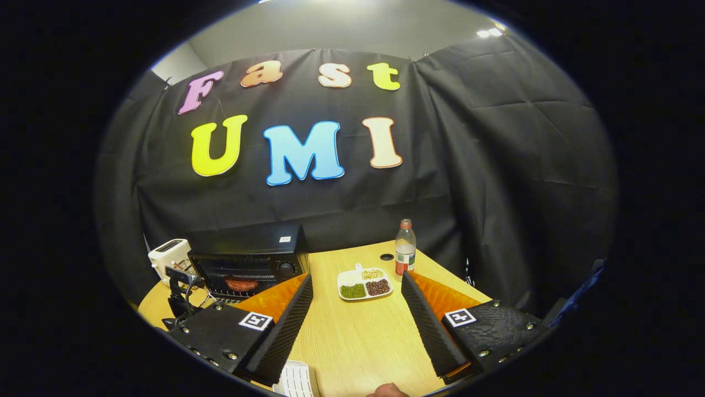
Relative to the camera, pixel (221, 129) sits at a depth of 23.0 inches.
Pixel (389, 148) sits 30.9 inches from the camera.
The segment joining pixel (221, 129) and pixel (282, 173) has a length of 16.8 inches.
Pixel (386, 137) is at a depth of 30.7 inches.
Measured from the camera, pixel (282, 173) is 26.8 inches away.
